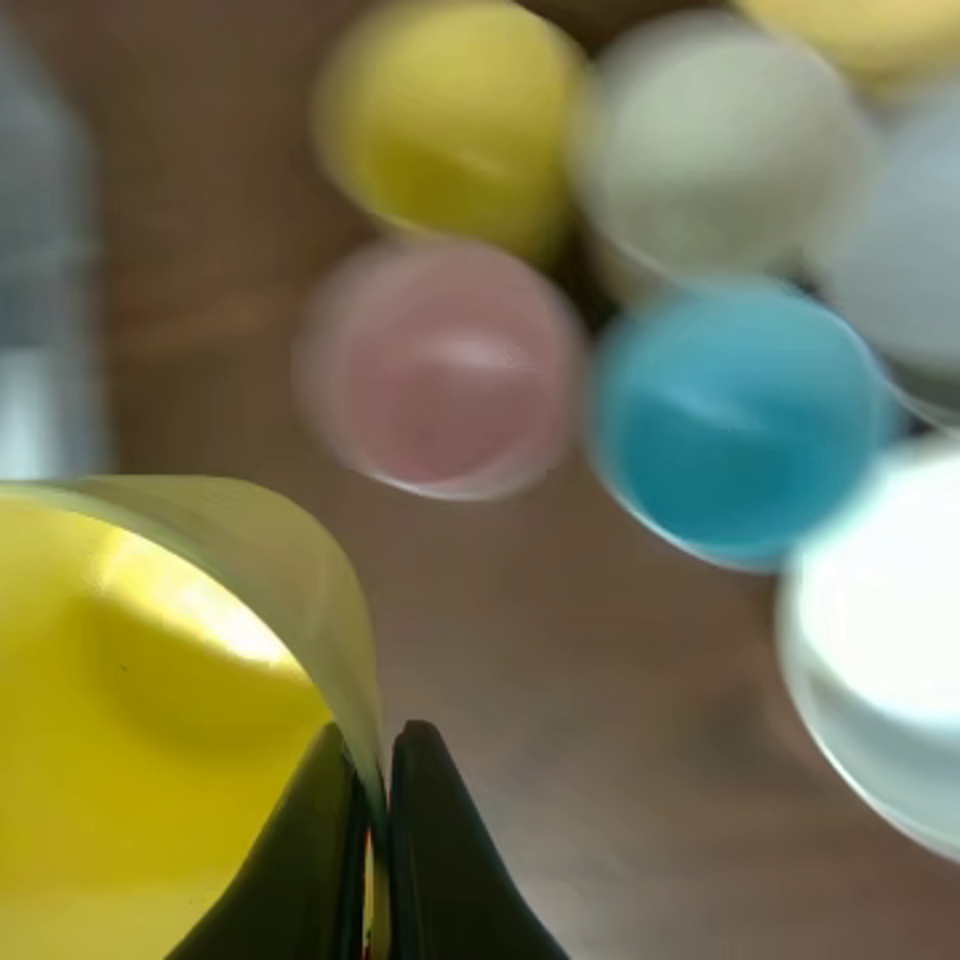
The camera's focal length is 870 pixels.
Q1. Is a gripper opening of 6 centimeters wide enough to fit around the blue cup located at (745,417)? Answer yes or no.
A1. No

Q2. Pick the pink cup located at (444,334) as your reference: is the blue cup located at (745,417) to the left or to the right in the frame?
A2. Right

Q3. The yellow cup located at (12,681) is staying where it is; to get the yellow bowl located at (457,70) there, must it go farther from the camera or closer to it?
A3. Closer

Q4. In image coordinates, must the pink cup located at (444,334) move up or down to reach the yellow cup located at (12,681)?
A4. Down

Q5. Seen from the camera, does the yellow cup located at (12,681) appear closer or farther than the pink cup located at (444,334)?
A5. Closer

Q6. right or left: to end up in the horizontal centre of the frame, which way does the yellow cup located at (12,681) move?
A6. Right

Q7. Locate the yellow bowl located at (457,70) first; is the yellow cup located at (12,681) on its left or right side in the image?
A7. Left

